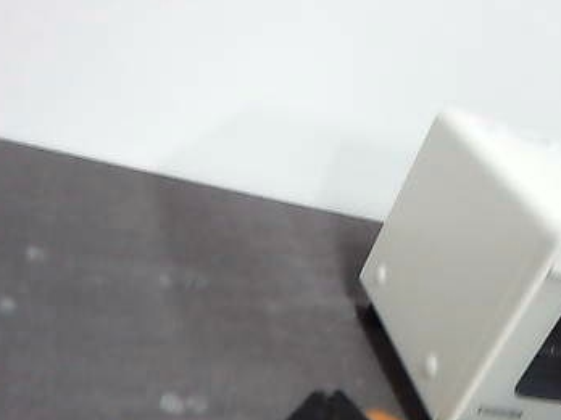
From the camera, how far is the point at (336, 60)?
0.76m or so.
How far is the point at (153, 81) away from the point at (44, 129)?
~0.11m
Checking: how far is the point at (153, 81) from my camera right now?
About 0.73m from the camera.
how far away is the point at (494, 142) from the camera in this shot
That's 0.58m.
